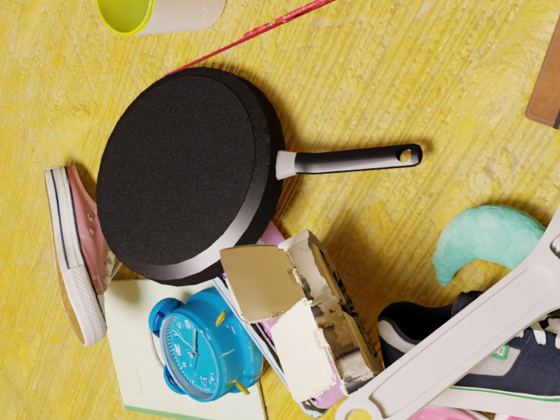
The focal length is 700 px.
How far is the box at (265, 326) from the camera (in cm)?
69.2
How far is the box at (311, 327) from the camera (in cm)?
57.8
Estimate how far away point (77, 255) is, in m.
0.815
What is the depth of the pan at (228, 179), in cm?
66.6
